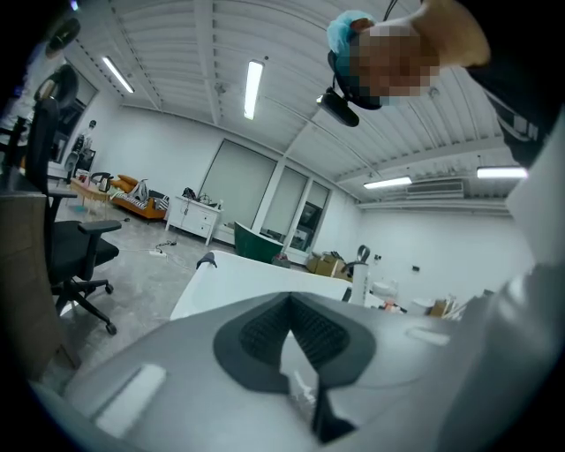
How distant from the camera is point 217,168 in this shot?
9.425 feet

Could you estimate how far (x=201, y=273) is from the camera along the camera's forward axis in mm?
517

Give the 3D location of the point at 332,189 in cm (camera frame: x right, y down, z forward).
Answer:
(140.1, -111.2, 377.7)

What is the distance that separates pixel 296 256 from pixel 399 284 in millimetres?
2705

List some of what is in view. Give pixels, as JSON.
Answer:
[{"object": "black office chair", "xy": [75, 252]}]

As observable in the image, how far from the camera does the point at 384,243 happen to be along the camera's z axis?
313.1 centimetres

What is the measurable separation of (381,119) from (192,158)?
3.82m

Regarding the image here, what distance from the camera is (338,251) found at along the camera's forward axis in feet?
13.13

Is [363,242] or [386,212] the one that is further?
[363,242]

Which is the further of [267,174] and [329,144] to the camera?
[267,174]

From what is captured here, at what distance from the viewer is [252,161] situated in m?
3.12

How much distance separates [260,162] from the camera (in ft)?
10.46

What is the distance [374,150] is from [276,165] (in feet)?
7.45

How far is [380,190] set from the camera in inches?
123.02

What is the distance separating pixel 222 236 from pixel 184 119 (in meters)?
3.23

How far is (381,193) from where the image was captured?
323.8 cm

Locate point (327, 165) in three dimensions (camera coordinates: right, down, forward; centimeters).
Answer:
(108.3, -159.3, 320.5)

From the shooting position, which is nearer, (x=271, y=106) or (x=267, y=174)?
(x=271, y=106)
